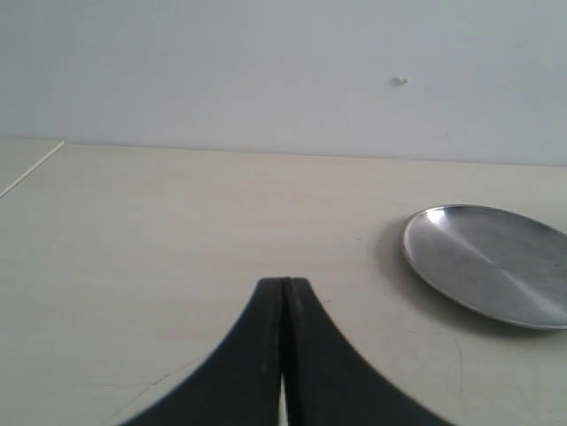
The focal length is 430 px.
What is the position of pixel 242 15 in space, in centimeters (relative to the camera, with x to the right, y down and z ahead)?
(-5.3, -24.0, 59.2)

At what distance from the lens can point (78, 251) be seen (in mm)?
458

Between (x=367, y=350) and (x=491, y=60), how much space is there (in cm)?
46.8

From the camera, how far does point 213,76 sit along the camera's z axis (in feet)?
2.10

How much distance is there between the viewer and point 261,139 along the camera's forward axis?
695 mm

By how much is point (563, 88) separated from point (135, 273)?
0.64 m

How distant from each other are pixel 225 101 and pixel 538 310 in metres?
0.48

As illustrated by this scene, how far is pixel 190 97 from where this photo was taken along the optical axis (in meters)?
0.66

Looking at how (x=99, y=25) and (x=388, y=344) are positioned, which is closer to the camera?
(x=388, y=344)

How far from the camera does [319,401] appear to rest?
0.209 feet

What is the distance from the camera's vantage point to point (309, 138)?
69.2cm

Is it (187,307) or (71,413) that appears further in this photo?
(187,307)

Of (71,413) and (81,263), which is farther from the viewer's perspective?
(81,263)

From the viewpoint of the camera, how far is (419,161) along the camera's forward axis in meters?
0.70

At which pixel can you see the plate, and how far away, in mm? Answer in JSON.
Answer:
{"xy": [486, 266], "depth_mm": 460}

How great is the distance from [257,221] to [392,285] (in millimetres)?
177

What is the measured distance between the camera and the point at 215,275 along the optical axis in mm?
432

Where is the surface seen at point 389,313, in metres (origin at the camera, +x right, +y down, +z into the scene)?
(0.097, 0.108, 0.394)
